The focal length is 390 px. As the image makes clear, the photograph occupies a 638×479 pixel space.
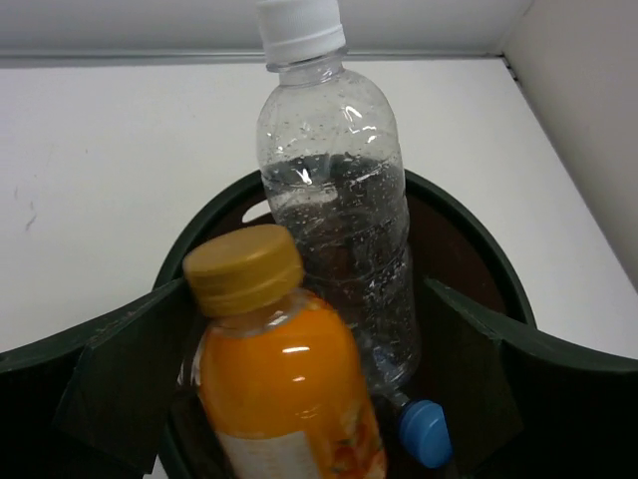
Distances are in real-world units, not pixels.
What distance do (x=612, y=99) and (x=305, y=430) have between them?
71.7 cm

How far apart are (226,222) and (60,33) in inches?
19.61

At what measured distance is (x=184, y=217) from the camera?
44.3cm

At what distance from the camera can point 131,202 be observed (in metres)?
0.436

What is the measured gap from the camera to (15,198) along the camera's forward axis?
0.408 metres

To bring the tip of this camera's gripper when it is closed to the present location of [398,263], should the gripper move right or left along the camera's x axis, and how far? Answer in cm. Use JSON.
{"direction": "right", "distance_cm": 4.3}

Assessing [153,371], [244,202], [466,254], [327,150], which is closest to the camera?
[153,371]

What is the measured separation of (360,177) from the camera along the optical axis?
160mm

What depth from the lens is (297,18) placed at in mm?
133

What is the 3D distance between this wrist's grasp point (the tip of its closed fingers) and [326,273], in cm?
2.7

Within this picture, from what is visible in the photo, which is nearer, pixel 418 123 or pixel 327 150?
pixel 327 150

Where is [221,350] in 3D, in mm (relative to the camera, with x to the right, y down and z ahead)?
(-31, 34, 119)

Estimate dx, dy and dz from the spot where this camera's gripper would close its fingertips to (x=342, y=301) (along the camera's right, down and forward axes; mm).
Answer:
(16, 10, 34)

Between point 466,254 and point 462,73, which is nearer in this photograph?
point 466,254

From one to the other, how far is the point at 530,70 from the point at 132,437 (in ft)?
2.747

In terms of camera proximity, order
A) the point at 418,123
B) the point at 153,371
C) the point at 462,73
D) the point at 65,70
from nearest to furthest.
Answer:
the point at 153,371 < the point at 65,70 < the point at 418,123 < the point at 462,73

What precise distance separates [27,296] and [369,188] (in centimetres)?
37.7

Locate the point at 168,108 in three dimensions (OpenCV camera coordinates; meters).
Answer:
(-0.197, -0.169, 0.498)

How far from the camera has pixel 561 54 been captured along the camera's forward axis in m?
0.657

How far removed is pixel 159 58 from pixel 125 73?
56mm

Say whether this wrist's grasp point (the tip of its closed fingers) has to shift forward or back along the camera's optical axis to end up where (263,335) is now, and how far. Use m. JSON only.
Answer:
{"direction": "back", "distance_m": 0.032}

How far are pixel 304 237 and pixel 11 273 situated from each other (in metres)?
0.366

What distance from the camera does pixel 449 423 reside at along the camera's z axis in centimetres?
11.8

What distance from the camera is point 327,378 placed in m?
0.116

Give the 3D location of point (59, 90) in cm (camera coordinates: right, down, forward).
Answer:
(-32.2, -18.3, 47.2)

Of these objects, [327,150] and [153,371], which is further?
[327,150]

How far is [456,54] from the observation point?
0.717m
